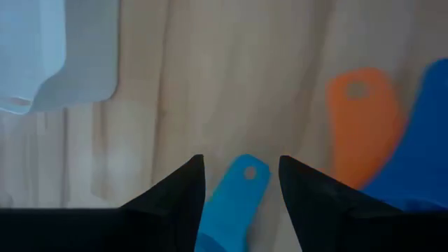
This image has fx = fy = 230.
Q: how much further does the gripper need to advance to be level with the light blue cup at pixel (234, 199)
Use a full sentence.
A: Along where the gripper points, the separation between its tips and the light blue cup at pixel (234, 199) is 3.9 centimetres.
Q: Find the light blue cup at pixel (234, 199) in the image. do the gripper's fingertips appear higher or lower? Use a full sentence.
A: The gripper's fingertips are higher in the image.
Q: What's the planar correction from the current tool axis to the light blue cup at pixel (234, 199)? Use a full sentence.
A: The in-plane displacement from the gripper axis to the light blue cup at pixel (234, 199) amounts to 0.4 centimetres to the left and 4.9 centimetres down.
